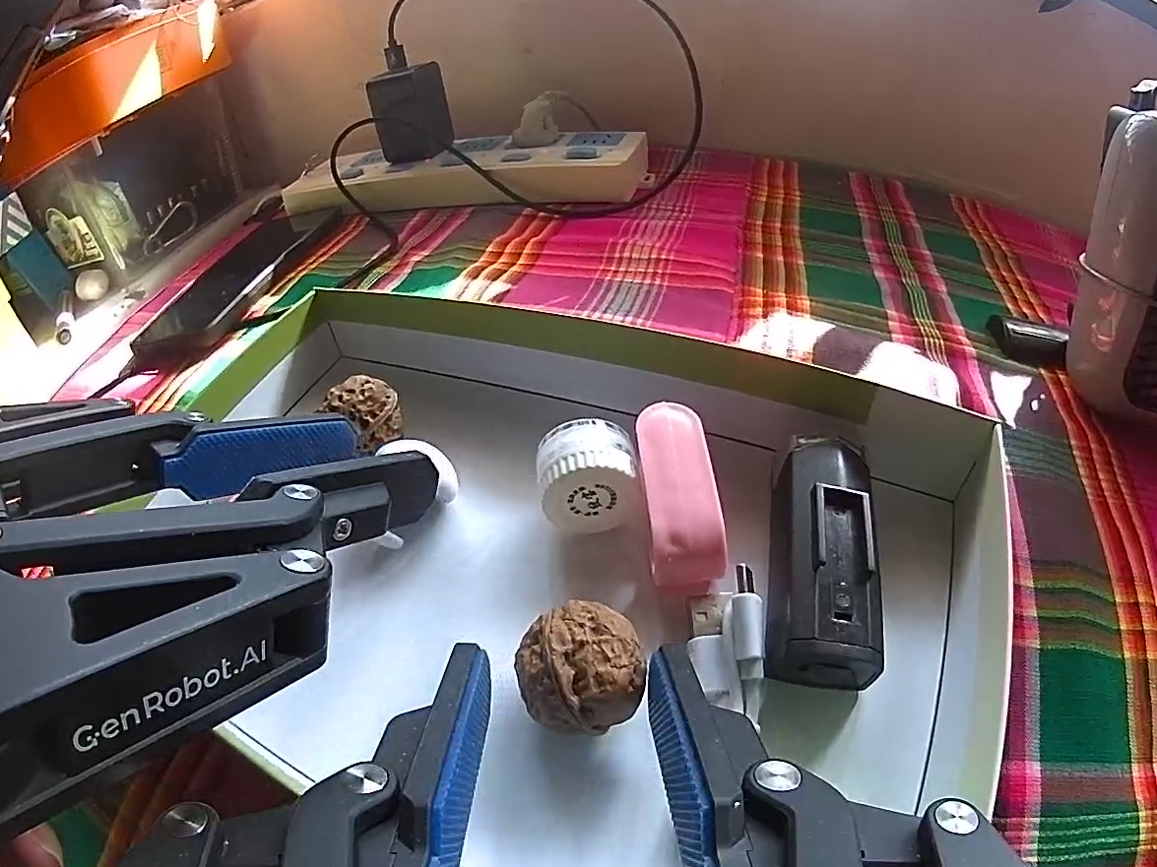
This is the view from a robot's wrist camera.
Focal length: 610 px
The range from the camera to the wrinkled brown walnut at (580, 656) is 11.9cm.
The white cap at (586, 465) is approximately 2.5cm in width.
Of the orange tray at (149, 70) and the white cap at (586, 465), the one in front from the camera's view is the white cap.
